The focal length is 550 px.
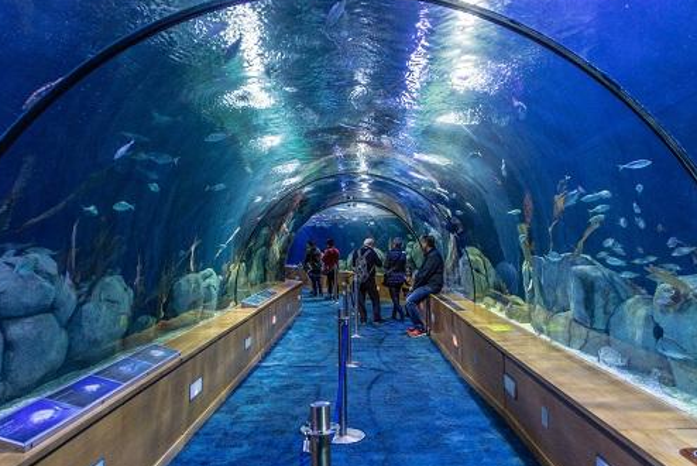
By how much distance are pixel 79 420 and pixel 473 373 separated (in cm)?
565

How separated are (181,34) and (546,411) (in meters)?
4.37

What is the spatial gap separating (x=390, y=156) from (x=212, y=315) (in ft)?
14.3

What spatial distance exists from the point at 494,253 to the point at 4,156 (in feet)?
27.0

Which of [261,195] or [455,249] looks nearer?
[261,195]

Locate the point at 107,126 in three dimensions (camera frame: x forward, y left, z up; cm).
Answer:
(463, 201, 89)

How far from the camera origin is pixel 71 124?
4.12m

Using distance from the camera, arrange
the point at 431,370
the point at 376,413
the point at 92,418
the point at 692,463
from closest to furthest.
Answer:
1. the point at 692,463
2. the point at 92,418
3. the point at 376,413
4. the point at 431,370

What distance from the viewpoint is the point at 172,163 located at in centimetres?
637

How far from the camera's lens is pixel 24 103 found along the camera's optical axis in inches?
135

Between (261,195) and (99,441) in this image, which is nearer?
(99,441)

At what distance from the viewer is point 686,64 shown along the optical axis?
10.9 feet

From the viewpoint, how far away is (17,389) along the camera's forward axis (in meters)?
4.49

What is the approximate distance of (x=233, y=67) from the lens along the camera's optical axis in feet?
16.8

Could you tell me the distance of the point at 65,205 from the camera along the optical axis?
181 inches

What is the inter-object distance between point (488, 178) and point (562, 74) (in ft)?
13.2

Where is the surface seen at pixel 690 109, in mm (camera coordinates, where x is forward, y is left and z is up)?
(3459, -2174, 785)

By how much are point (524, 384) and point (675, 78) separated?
3.32m

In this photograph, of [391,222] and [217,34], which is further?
[391,222]

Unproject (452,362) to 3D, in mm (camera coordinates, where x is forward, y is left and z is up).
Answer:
(9385, -1752, -2174)

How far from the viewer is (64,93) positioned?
145 inches

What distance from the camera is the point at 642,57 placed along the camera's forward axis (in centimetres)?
353

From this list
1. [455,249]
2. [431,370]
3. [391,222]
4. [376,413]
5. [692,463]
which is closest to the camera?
[692,463]
